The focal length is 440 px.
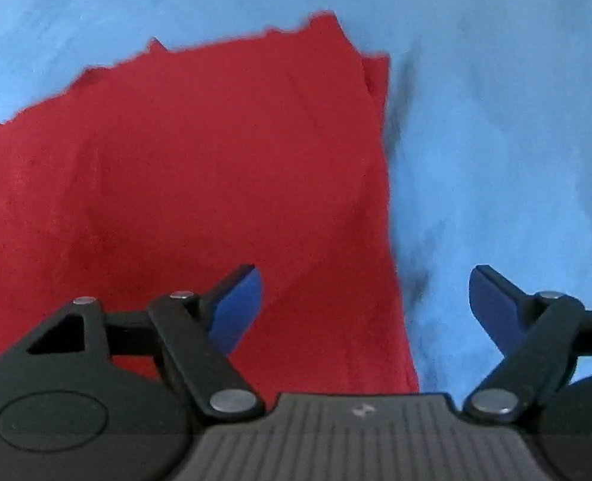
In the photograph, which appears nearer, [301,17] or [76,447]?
[76,447]

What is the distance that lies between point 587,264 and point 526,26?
14.9cm

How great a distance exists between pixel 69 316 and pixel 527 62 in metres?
0.226

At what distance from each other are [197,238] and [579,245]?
6.60 inches

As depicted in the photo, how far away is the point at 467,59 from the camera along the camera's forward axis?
0.679ft

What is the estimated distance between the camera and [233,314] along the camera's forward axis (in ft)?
0.371

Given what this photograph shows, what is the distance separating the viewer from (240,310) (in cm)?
11.6

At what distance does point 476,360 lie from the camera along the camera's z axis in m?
0.141

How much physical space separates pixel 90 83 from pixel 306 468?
0.352 m

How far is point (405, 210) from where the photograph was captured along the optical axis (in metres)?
0.177

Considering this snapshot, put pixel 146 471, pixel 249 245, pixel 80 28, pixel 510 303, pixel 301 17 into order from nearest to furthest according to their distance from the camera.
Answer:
1. pixel 146 471
2. pixel 510 303
3. pixel 249 245
4. pixel 301 17
5. pixel 80 28

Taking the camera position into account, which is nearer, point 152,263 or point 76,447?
point 76,447

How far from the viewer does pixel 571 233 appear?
146 mm

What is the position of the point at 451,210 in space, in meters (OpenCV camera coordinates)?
(0.062, -0.011, 0.169)

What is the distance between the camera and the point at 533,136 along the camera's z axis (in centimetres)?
17.1

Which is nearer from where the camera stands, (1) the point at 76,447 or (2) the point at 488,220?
(1) the point at 76,447

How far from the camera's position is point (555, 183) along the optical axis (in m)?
0.158

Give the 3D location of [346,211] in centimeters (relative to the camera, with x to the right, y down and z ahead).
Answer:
(2.1, -1.2, 18.7)

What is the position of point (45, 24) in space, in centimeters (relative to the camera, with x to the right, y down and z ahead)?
(-34.4, -26.2, 46.2)

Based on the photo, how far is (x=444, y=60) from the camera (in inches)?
8.34

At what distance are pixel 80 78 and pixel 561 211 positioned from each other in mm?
366

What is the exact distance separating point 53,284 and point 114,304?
0.168 feet

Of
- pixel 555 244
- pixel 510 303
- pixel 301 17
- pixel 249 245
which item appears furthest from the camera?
pixel 301 17
